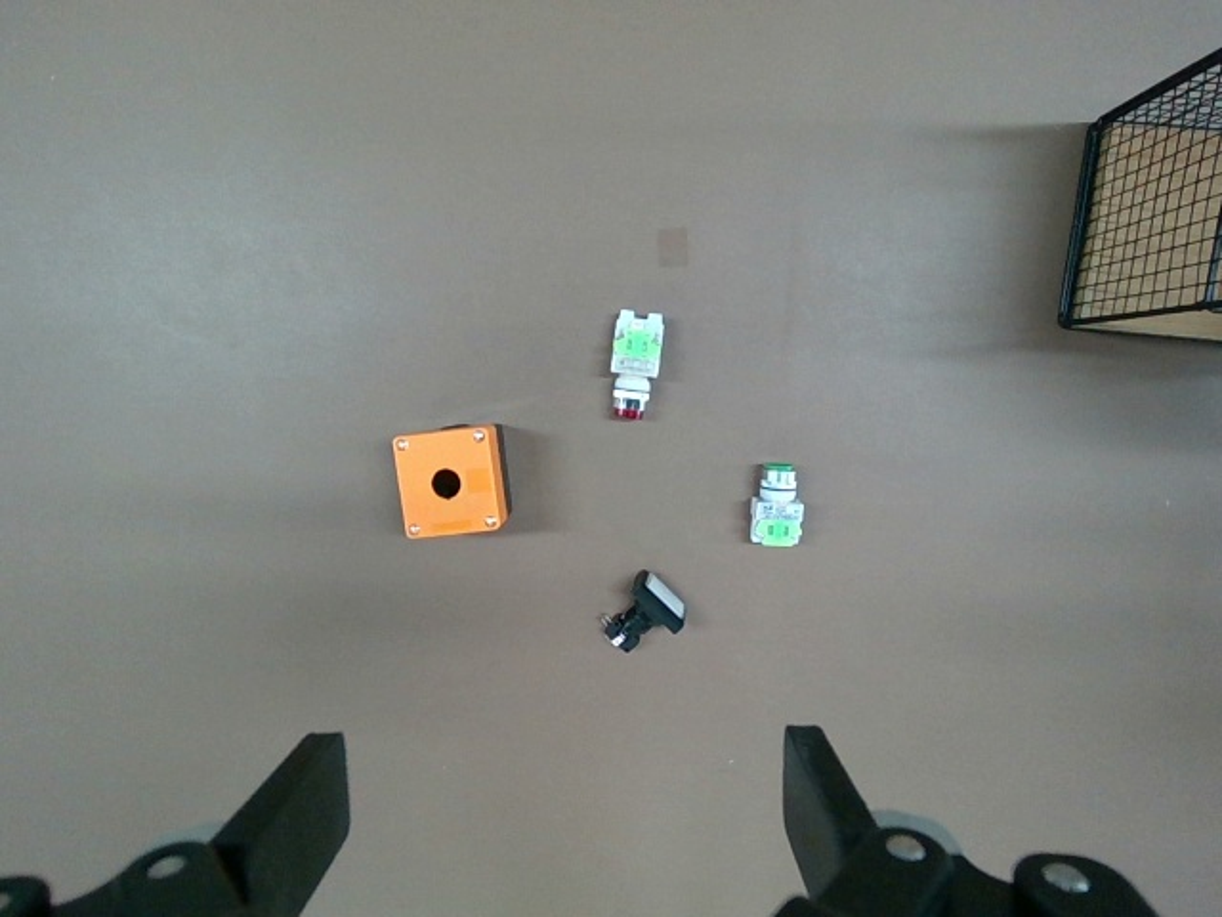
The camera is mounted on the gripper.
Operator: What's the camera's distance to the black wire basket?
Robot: The distance between the lens and the black wire basket is 0.53 m.
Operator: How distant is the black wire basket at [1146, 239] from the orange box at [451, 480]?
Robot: Going straight from the orange box at [451, 480] to the black wire basket at [1146, 239] covers 0.53 m.
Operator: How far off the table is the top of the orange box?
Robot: The top of the orange box is 0.06 m above the table.
